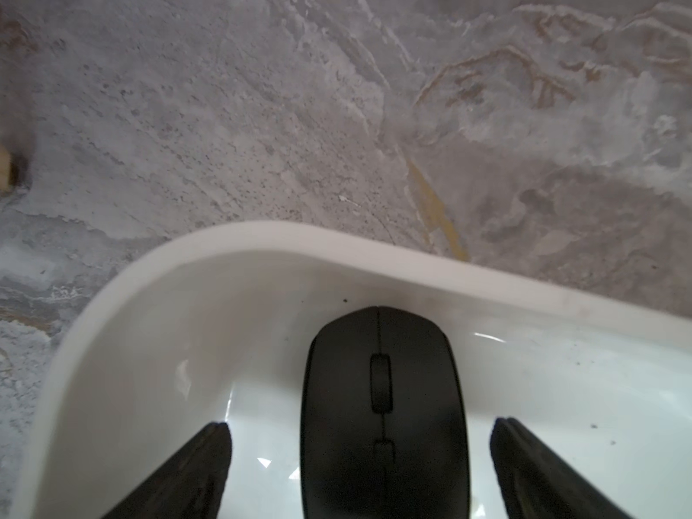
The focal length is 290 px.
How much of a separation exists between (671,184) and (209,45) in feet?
0.647

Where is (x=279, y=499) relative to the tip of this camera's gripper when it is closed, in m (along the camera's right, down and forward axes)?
(-0.032, 0.041, 0.026)

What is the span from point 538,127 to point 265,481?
0.176 metres

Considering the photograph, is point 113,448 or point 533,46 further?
point 533,46

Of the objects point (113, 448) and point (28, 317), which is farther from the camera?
point (28, 317)

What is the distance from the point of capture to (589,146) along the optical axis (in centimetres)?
11.3

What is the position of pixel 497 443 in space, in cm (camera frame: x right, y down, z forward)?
(4.8, 5.5, 8.9)

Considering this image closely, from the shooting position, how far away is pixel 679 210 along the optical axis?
0.359 feet

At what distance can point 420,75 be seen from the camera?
0.394 feet

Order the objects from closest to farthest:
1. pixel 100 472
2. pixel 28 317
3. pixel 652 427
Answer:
1. pixel 100 472
2. pixel 652 427
3. pixel 28 317

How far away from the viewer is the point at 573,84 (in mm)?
114

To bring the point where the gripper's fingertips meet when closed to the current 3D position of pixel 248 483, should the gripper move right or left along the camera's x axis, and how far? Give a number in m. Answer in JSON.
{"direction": "left", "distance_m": 0.045}

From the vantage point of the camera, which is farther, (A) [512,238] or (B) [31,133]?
(B) [31,133]

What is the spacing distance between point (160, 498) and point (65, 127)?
0.487 ft

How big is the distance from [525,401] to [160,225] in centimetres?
16.6

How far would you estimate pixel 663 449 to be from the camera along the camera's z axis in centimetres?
10.7

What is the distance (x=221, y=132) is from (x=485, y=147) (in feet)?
0.364

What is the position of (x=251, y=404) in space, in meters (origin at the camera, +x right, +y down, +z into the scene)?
(-0.038, 0.056, 0.121)

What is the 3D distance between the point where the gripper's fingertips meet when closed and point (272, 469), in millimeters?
52

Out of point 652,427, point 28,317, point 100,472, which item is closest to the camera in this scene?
point 100,472

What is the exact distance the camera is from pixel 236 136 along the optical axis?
0.417ft

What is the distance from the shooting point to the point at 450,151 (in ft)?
0.389

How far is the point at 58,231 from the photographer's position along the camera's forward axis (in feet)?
0.440

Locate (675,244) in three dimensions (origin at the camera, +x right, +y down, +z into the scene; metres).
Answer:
(0.132, -0.006, 0.109)

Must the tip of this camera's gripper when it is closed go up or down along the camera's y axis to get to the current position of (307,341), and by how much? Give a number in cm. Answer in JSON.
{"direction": "up", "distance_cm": 2.0}

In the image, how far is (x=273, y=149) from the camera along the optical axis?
0.126 meters

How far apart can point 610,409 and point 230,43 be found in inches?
8.25
